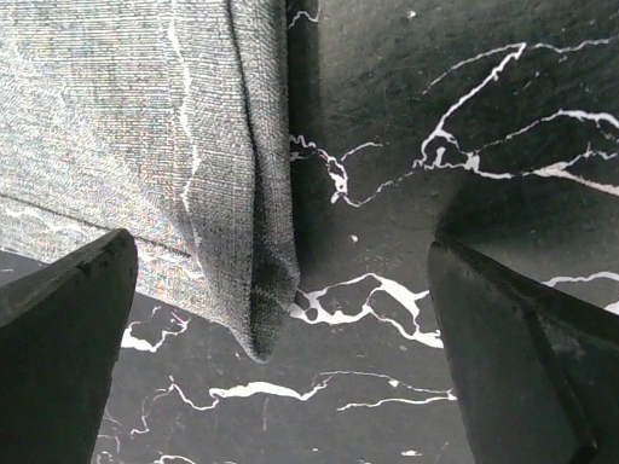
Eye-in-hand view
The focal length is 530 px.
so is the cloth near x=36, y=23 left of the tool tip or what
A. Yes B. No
A.
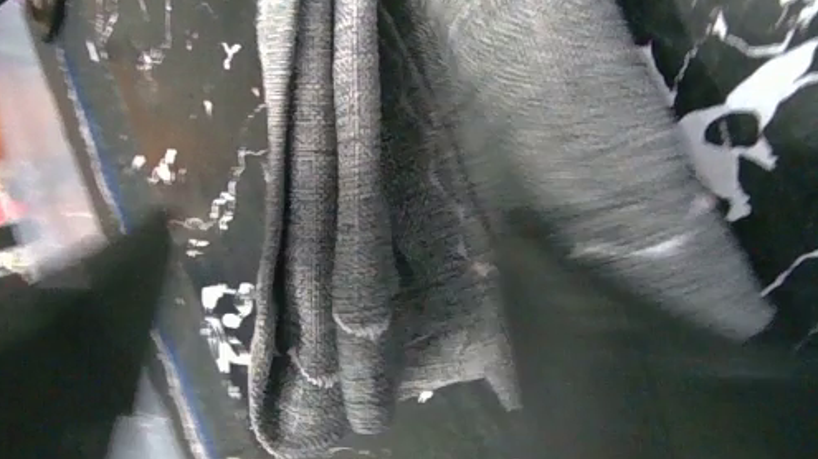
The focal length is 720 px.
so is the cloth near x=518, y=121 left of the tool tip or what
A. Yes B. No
B.
